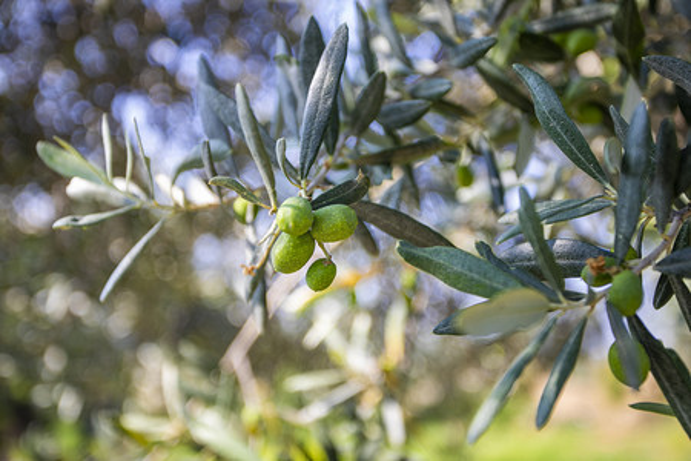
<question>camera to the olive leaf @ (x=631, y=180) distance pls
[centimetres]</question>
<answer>32.0 centimetres</answer>
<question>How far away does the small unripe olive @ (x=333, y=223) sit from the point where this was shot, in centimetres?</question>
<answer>33.6 centimetres</answer>
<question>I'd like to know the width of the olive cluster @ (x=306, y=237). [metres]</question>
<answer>0.030 metres</answer>
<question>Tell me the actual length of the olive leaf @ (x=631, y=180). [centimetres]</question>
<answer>6.3 centimetres</answer>
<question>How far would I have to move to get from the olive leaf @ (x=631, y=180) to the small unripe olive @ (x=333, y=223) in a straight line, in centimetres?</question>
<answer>12.1 centimetres</answer>
